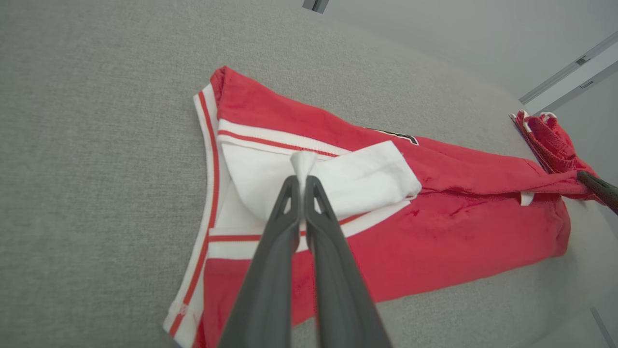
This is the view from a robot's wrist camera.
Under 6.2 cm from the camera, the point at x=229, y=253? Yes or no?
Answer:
no
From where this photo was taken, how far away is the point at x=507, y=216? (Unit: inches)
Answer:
10.3 in
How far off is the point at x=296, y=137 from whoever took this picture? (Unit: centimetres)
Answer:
18.8 cm
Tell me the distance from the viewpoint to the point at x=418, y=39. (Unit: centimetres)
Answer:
75.2 cm
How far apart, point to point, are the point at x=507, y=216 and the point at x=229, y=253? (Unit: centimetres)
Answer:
29.9 cm
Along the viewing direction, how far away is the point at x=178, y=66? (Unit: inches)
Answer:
8.0 in
